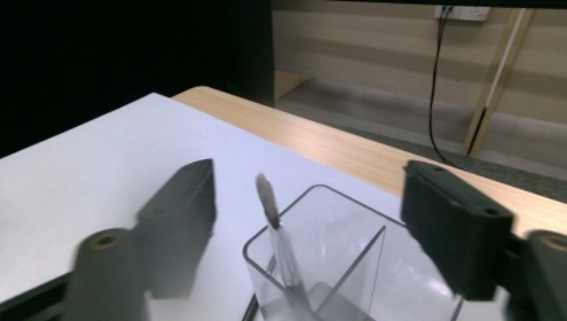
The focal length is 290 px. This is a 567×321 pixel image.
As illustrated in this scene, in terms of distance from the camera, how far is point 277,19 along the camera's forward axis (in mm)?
1541

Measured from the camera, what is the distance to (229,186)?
0.320 m

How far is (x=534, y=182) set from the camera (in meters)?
1.216

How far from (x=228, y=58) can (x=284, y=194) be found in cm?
93.1

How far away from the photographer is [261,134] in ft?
1.436

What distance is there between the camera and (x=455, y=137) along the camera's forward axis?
1417 millimetres

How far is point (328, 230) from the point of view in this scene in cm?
16.9

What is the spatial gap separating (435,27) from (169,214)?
1333 mm

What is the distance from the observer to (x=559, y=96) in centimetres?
102.2

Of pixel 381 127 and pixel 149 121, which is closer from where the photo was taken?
pixel 149 121

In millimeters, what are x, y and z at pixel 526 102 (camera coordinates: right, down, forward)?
(921, -217, 1091)

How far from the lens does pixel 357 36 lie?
1.332 metres

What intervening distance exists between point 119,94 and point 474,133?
4.590ft

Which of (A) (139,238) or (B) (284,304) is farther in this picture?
(B) (284,304)

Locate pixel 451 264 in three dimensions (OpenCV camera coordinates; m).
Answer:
(0.045, 0.028, 0.077)

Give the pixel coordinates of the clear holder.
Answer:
[401,306]

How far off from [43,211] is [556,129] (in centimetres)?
177.6

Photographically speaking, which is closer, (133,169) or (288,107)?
(133,169)
